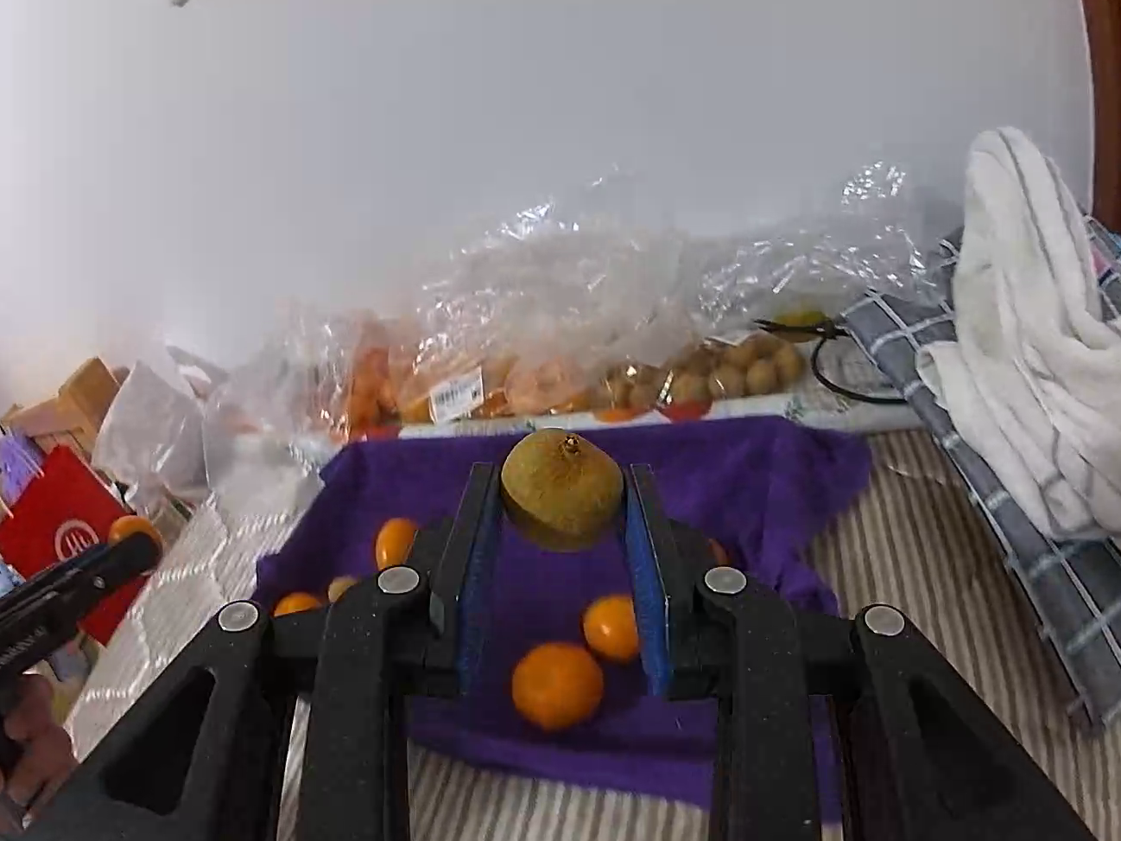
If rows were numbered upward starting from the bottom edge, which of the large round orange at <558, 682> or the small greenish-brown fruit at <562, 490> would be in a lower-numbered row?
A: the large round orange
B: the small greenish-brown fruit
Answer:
A
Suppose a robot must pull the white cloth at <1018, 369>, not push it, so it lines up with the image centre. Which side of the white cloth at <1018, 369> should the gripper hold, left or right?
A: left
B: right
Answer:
A
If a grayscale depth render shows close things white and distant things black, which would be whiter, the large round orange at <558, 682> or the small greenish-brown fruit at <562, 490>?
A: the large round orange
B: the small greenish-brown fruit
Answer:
B
